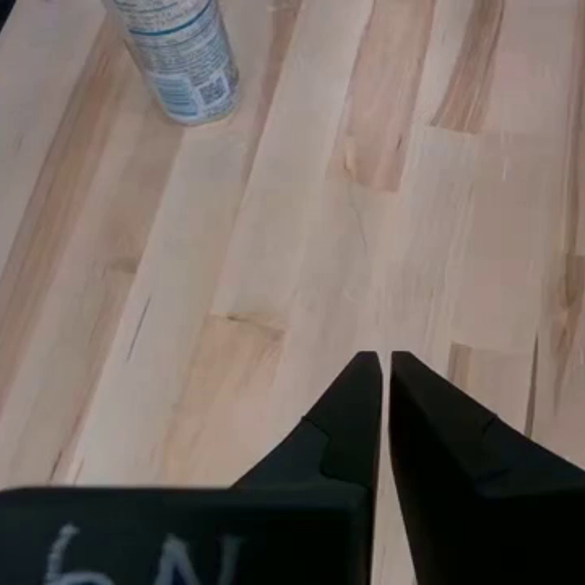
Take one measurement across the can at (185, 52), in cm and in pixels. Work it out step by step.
Real size ≈ 4.7 cm
Endpoints: (140, 66), (227, 40)
Size in pixels = √((227 - 140)² + (66 - 40)²) = 91 px
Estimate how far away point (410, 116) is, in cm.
32.1
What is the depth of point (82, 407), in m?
0.273
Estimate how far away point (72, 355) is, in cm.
28.1
